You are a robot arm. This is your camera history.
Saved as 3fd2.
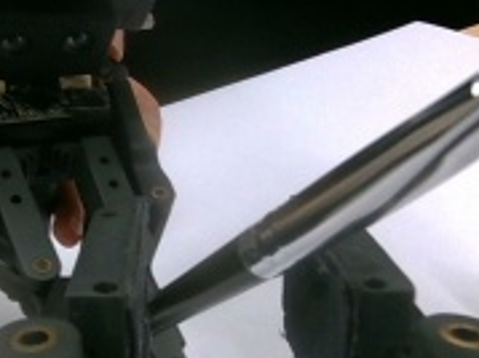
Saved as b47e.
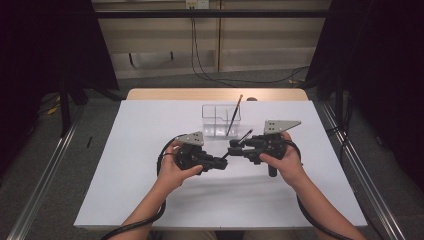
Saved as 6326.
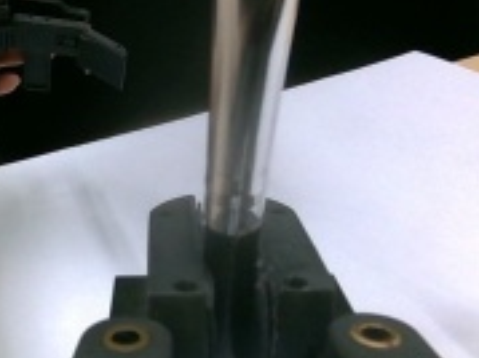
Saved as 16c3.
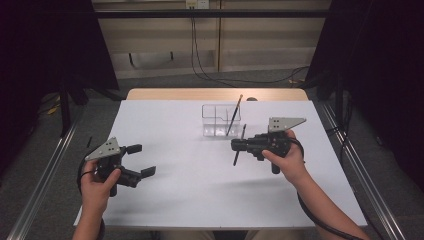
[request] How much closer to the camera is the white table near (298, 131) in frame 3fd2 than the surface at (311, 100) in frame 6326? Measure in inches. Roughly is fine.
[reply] 4 inches.
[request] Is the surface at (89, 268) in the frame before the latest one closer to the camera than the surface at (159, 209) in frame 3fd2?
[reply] No.
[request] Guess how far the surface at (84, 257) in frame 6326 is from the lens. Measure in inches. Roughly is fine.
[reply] 15 inches.
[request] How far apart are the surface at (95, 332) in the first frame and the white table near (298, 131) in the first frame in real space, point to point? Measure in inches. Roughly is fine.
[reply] 15 inches.
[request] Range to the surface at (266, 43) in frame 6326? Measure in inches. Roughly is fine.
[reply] 3 inches.
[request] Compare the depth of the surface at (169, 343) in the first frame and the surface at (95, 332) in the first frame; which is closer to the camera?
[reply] The surface at (95, 332) in the first frame.
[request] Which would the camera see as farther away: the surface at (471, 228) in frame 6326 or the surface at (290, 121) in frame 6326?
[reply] The surface at (290, 121) in frame 6326.
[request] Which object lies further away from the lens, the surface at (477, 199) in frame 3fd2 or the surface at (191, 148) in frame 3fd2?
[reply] The surface at (191, 148) in frame 3fd2.
